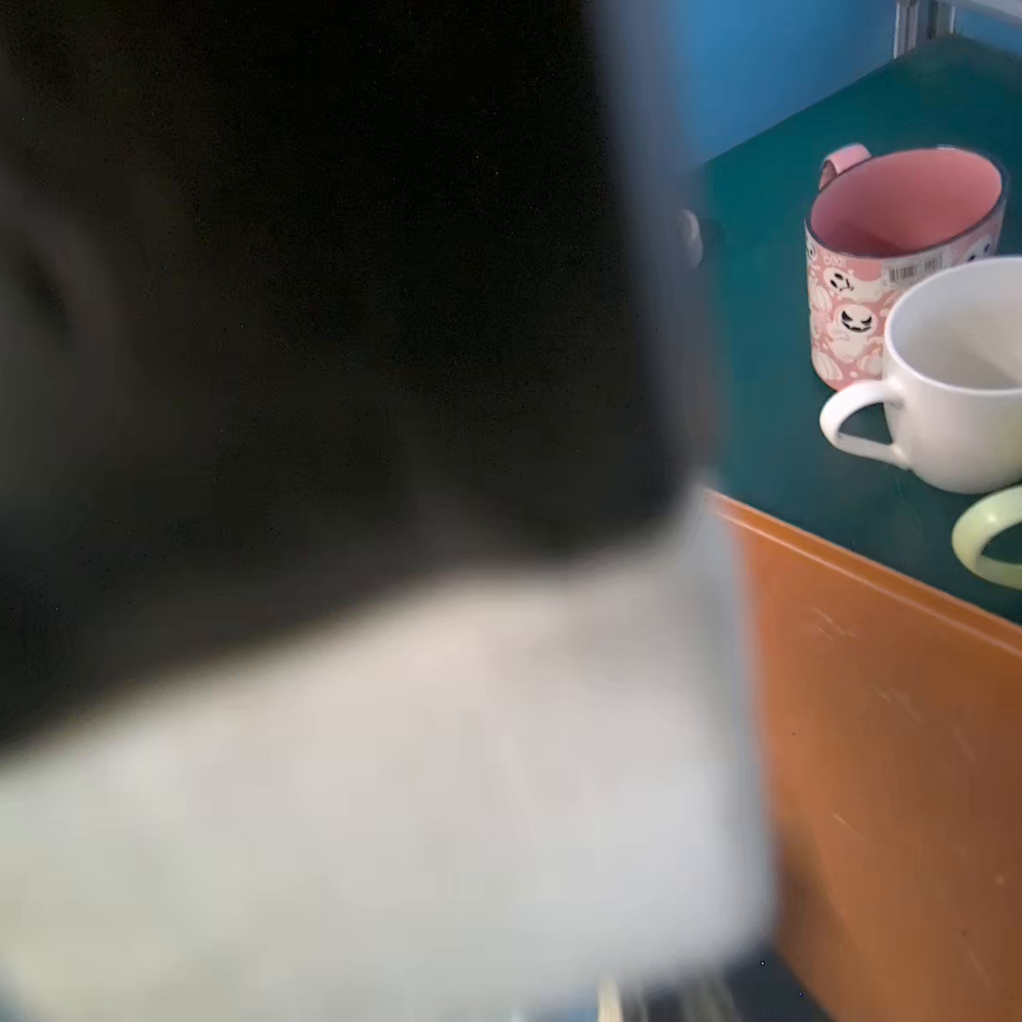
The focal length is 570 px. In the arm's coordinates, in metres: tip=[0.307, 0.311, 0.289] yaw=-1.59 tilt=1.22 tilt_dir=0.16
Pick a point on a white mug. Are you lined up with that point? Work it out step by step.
White mug: pixel (993, 371)
Where the gripper would land, going straight down: (682, 924)
Gap right in the image ≈ 0.221 m
Gap up in the image ≈ 0.203 m
Image right, in the arm's axes = (cos(yaw), sin(yaw)) = (cos(-1.59), sin(-1.59)) = (-0.019, -1.000)
Image up, in the arm's axes = (-sin(yaw), cos(yaw)) = (1.000, -0.019)
Move = gap right × image right + gap up × image up = 0.221 × (-0.019, -1.000) + 0.203 × (1.000, -0.019) = (0.199, -0.225) m
Target = tip + move = (0.307, 0.311) + (0.199, -0.225) = (0.506, 0.086) m
Length of the move = √(0.199² + (-0.225)²) = 0.300 m
Lined up (within 0.02 m)? 0.300 ≥ 0.02, so no
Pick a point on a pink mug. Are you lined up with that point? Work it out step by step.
Pink mug: pixel (897, 256)
Where the gripper would land, going straight down: (682, 924)
Gap right in the image ≈ 0.189 m
Gap up in the image ≈ 0.240 m
Image right, in the arm's axes = (cos(yaw), sin(yaw)) = (cos(-1.59), sin(-1.59)) = (-0.019, -1.000)
Image up, in the arm's axes = (-sin(yaw), cos(yaw)) = (1.000, -0.019)
Move = gap right × image right + gap up × image up = 0.189 × (-0.019, -1.000) + 0.240 × (1.000, -0.019) = (0.236, -0.194) m
Target = tip + move = (0.307, 0.311) + (0.236, -0.194) = (0.543, 0.117) m
Length of the move = √(0.236² + (-0.194)²) = 0.306 m
Lined up (within 0.02 m)? 0.306 ≥ 0.02, so no
